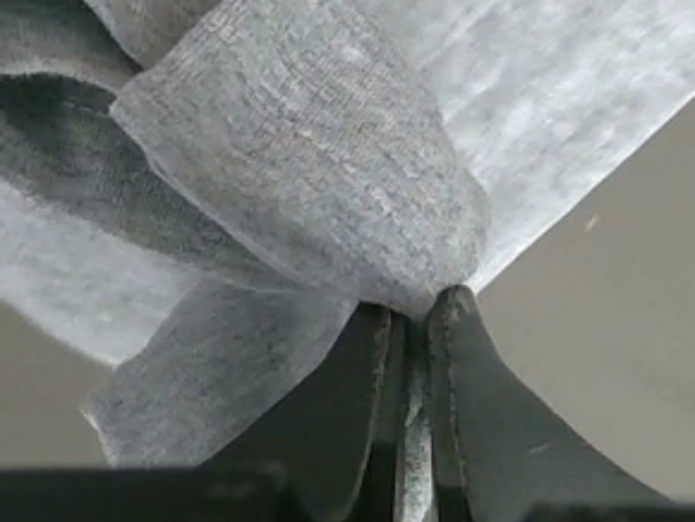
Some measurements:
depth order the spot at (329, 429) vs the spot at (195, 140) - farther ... The spot at (195, 140).
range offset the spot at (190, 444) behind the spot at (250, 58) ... 1.0 inches.
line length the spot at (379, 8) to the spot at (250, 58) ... 3.3 inches.
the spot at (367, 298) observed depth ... 5.4 inches.
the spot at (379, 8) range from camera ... 8.2 inches.
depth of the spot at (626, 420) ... 11.8 inches.
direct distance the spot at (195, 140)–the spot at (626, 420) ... 8.4 inches.
